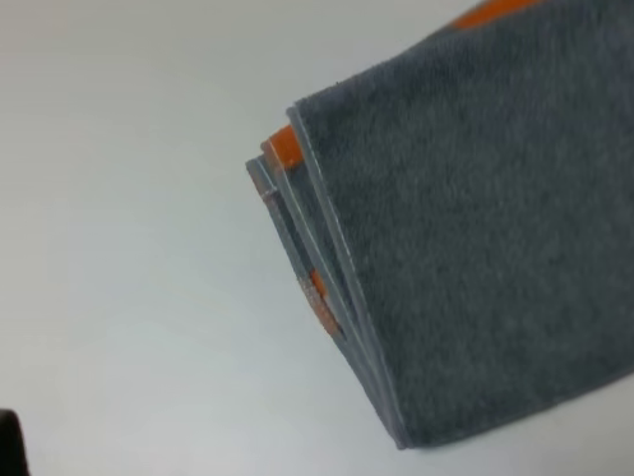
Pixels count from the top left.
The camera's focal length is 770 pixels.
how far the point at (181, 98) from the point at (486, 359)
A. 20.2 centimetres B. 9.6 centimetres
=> A. 20.2 centimetres
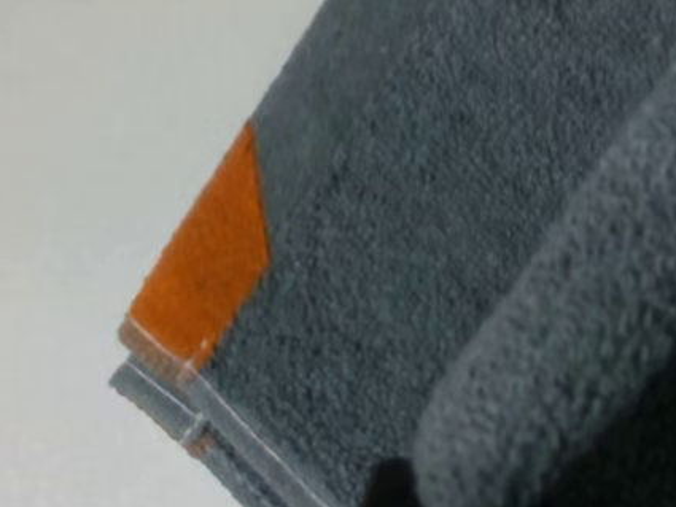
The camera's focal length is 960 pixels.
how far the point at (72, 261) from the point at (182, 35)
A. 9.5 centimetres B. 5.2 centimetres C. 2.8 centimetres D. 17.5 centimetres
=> B. 5.2 centimetres
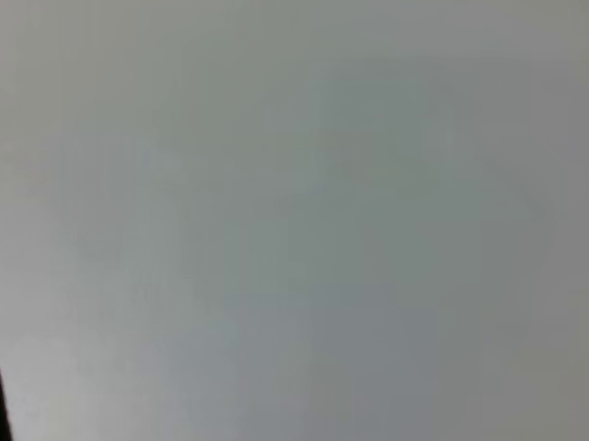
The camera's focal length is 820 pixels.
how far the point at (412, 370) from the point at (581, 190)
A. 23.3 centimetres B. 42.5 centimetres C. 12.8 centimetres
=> C. 12.8 centimetres
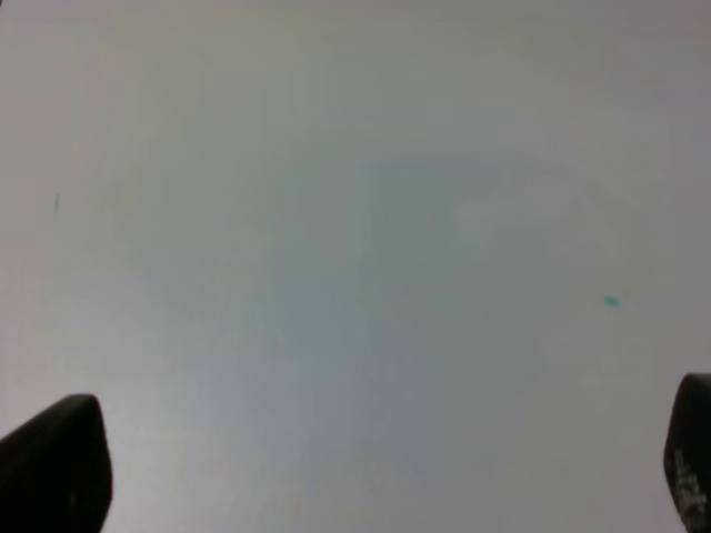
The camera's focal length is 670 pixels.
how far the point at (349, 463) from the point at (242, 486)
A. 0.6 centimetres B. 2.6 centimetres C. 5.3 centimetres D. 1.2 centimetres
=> C. 5.3 centimetres
